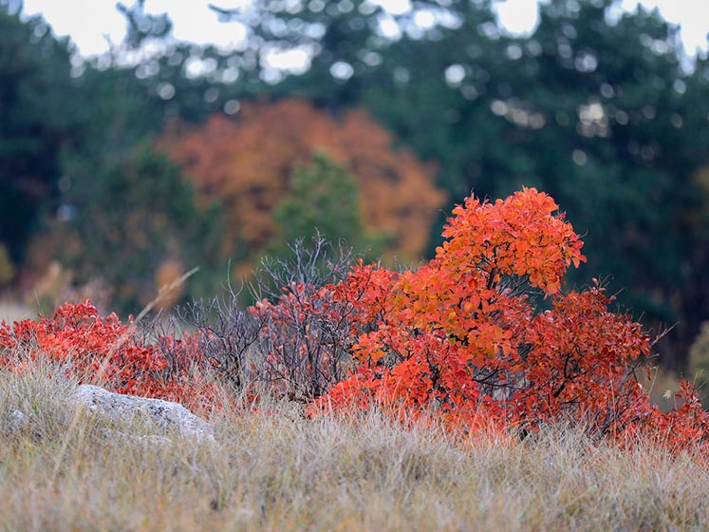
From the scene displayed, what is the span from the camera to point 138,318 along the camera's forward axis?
1244 cm

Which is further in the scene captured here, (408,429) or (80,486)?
(408,429)

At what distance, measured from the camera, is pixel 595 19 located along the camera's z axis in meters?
52.1

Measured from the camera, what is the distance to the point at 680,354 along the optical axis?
3889cm

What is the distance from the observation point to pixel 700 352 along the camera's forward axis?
2269 centimetres

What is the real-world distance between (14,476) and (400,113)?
149 ft

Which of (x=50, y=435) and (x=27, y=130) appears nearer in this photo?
(x=50, y=435)

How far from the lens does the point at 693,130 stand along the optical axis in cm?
4697

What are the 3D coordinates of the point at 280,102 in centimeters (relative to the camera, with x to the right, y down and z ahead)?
(-239, -528, 5510)

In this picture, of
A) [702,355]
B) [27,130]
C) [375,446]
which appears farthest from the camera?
[27,130]

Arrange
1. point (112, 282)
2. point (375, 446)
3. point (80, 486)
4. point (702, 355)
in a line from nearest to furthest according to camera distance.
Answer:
point (80, 486) < point (375, 446) < point (702, 355) < point (112, 282)

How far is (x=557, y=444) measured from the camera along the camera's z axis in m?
9.82

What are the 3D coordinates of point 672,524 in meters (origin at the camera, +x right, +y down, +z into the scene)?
(1.49, 1.21, 8.02)

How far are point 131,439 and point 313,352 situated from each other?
329cm

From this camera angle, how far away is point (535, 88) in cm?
5078

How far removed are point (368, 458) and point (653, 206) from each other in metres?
39.0

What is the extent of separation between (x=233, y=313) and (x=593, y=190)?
113 feet

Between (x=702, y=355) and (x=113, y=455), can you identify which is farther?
(x=702, y=355)

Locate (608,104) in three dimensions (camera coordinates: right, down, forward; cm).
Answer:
(743, -470, 5002)

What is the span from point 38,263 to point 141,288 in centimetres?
1562

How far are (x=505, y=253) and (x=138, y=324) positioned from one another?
3.89m

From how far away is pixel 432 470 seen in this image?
8340 millimetres

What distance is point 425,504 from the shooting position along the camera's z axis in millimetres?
7543
